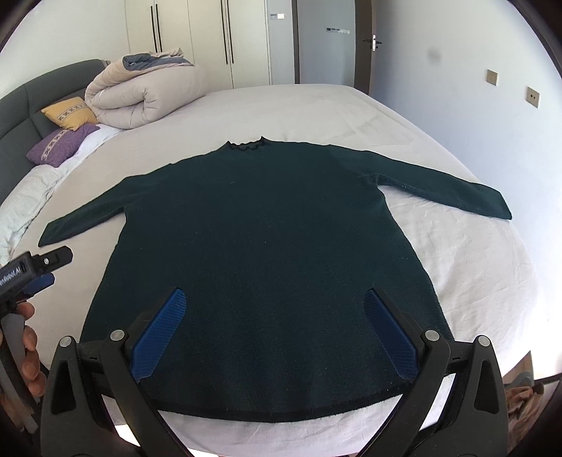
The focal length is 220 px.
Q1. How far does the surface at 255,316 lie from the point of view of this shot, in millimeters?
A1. 245

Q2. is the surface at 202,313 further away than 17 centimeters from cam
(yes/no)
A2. yes

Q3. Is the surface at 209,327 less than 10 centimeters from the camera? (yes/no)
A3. no

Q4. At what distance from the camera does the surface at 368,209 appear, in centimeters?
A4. 35.2

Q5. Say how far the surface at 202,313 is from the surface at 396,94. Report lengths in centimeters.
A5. 196.6

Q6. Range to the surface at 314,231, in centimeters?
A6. 33.0

